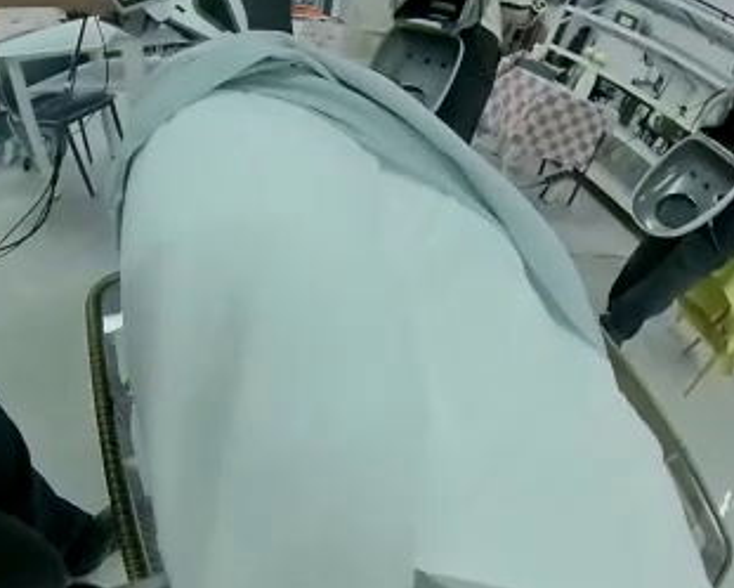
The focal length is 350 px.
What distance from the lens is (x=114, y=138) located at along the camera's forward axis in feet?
5.720

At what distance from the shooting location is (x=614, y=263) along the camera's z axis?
2343mm

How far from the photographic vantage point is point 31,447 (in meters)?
0.681

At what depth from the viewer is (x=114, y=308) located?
0.321 meters

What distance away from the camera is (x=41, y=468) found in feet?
2.132

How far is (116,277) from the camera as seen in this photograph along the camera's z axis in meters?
0.347

